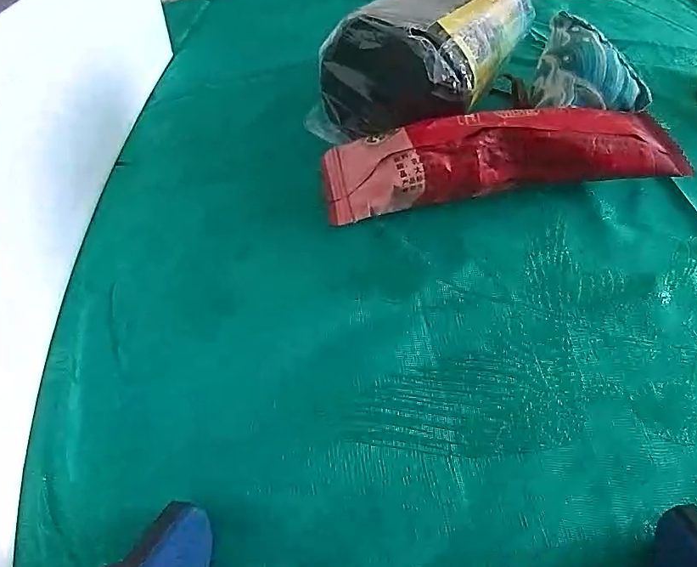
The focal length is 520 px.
From the viewpoint of this photo, the spot at (368, 144) is 17cm away.
The photo places the spot at (199, 412) at a depth of 13cm.
Seen from the camera, the spot at (542, 213) lies at a depth of 17cm.
The distance from the camera to the spot at (687, 206) is 17cm.
In terms of distance to the camera, between the spot at (84, 52) and the spot at (129, 487) the larger belongs to the spot at (84, 52).
The distance of the spot at (368, 144) from the spot at (676, 82) is about 21cm.
The distance from the camera to the spot at (676, 82) comes out to 25cm.
The spot at (129, 487) lies at a distance from the spot at (199, 412) of about 3cm.
